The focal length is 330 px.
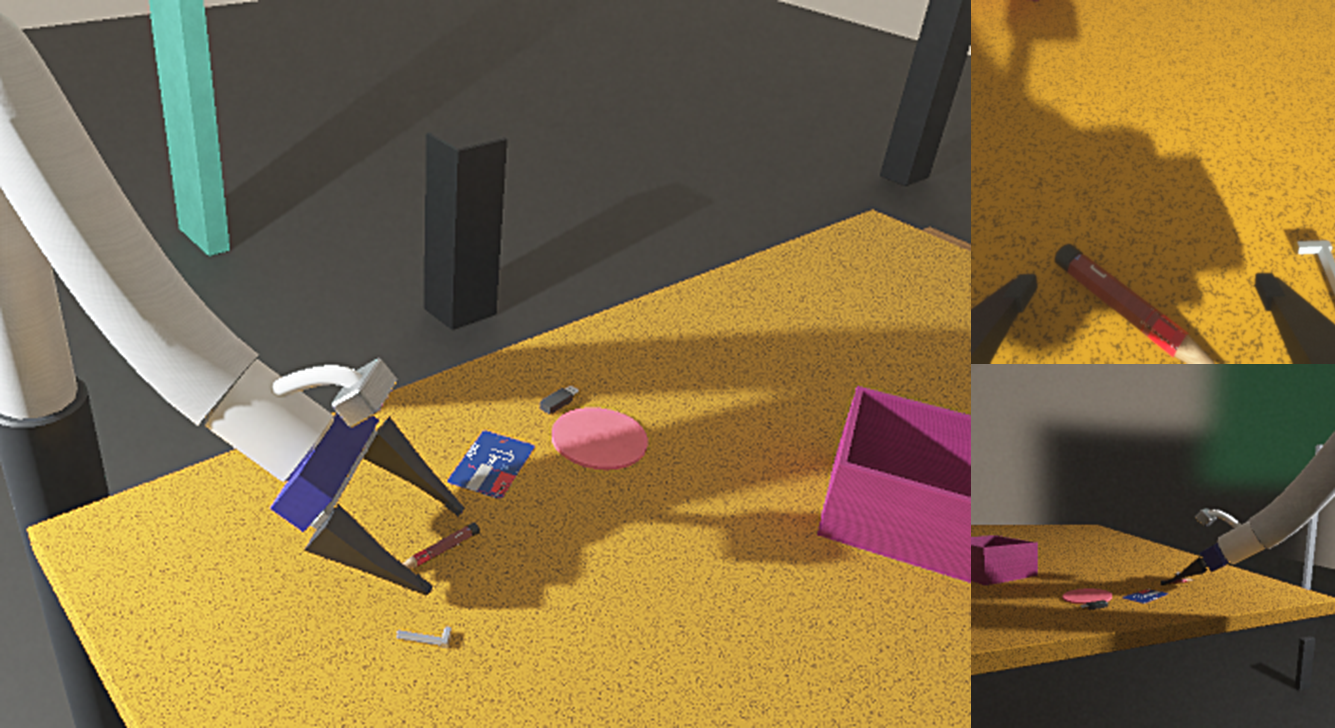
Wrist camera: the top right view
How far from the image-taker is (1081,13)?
0.325m

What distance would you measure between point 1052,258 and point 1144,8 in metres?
0.281

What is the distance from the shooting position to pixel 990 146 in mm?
204

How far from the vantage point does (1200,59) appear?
0.901ft

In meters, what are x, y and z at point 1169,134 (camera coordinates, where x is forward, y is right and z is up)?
(0.214, 0.011, 0.030)

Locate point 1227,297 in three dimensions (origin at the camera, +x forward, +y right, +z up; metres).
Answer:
(0.145, 0.033, -0.051)

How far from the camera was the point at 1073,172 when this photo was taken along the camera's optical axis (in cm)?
19.2

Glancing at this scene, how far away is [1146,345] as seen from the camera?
13.3 centimetres

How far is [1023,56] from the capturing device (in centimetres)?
27.1

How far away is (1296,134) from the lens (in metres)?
0.217

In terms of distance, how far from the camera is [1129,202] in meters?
0.178

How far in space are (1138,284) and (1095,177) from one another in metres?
0.069

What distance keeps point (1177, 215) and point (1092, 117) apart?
0.313 feet

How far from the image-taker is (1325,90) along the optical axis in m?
0.251

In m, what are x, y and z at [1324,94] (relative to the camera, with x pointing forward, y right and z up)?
(0.247, 0.131, 0.066)
